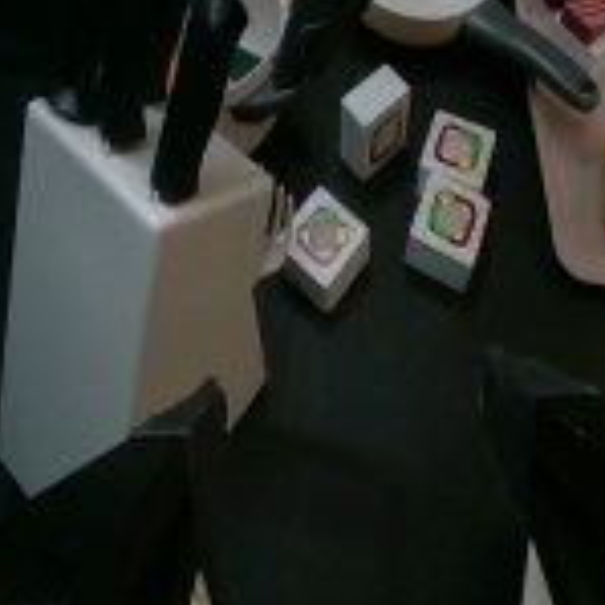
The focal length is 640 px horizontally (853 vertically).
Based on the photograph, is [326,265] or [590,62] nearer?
[326,265]

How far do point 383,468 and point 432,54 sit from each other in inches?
8.76

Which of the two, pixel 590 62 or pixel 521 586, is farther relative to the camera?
pixel 590 62

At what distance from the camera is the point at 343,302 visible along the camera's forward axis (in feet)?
1.115

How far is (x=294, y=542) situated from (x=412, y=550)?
0.054 meters

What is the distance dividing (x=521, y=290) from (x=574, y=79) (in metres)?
0.110

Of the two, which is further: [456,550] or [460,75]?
[460,75]

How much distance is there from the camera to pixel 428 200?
0.339 metres

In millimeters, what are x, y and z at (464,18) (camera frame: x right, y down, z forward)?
(104, -137, 400)

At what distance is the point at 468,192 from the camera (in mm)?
342

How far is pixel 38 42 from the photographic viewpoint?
43.2 cm

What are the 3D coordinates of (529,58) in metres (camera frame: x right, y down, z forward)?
(0.141, -0.114, 0.385)

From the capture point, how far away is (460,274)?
32.9cm

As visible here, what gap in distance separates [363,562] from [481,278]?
13.4 cm

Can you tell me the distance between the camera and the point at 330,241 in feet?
1.078

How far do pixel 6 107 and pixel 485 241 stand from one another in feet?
0.990

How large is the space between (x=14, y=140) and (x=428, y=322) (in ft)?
0.865

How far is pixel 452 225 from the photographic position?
0.333 metres

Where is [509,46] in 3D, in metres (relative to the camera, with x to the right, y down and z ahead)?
(0.130, -0.121, 0.391)

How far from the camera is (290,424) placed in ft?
1.031

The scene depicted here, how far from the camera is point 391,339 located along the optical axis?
1.084 feet
